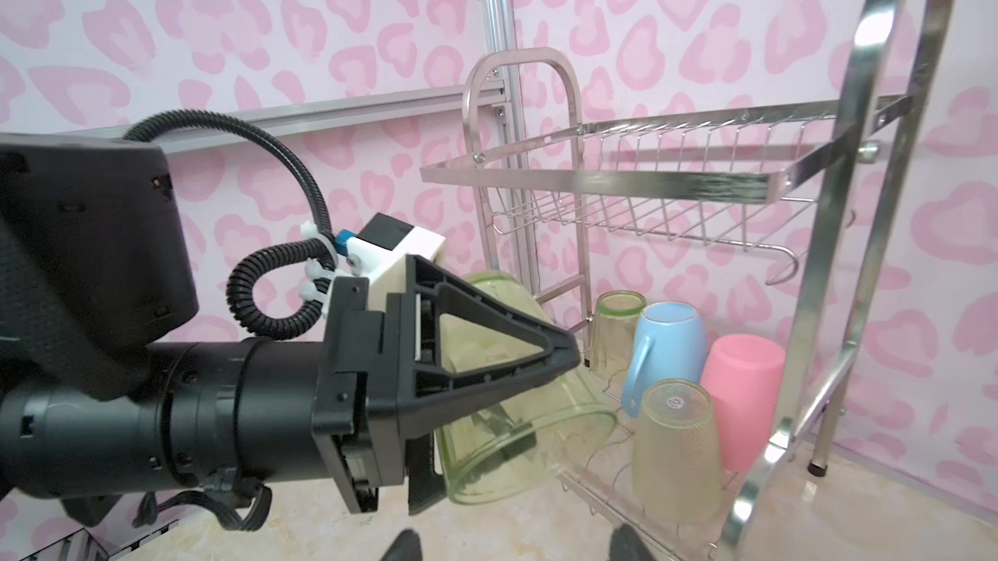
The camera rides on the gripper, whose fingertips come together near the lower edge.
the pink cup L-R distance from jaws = 20 cm to the right
